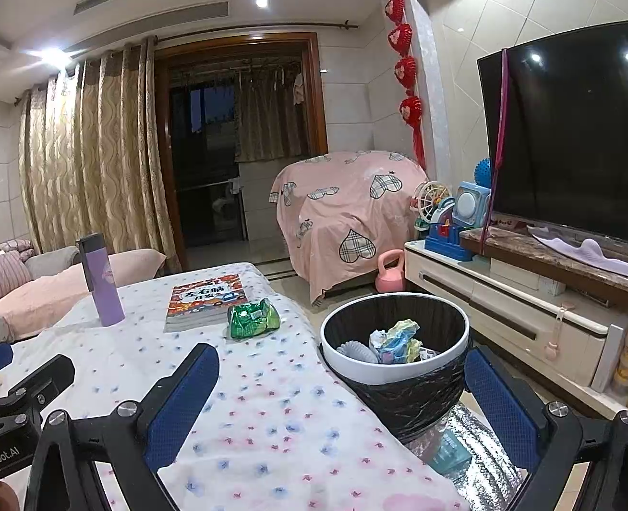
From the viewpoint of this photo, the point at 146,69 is 179.6 centimetres away.
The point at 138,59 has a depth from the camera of 176.7 centimetres.
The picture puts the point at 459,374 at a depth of 29.3 centimetres.
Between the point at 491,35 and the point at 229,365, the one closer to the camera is the point at 229,365.
